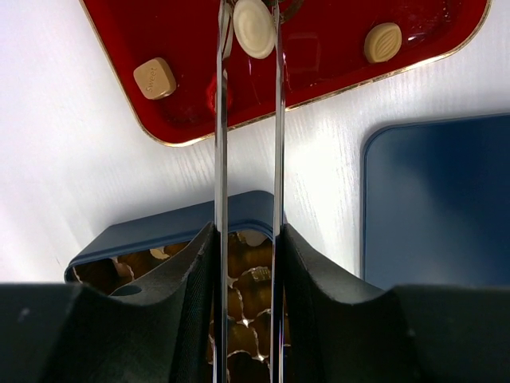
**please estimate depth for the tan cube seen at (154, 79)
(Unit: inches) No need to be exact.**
around 9 in

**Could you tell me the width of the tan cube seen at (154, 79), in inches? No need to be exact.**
around 1 in

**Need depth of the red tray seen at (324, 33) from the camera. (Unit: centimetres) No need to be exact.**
around 21 cm

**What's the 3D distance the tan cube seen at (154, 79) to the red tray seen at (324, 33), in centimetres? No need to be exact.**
around 12 cm

